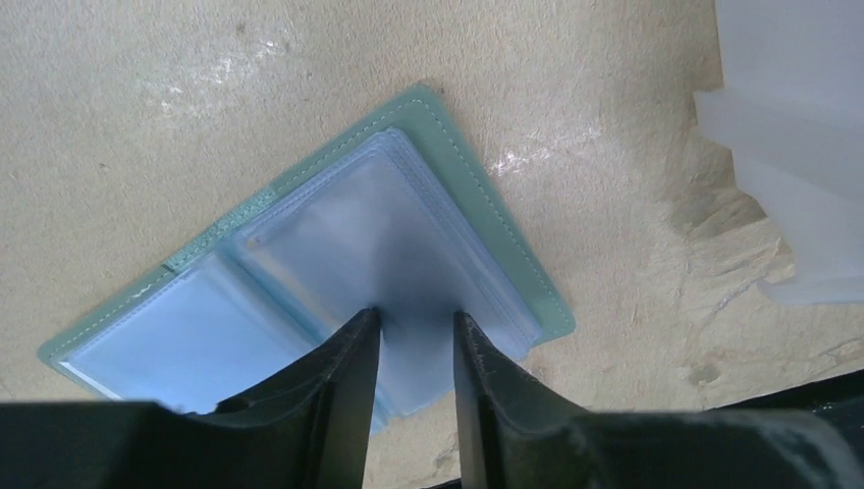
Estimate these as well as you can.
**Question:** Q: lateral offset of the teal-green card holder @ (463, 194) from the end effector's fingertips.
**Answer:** Right 1.6 cm.

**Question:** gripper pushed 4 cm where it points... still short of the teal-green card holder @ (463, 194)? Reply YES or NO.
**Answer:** NO.

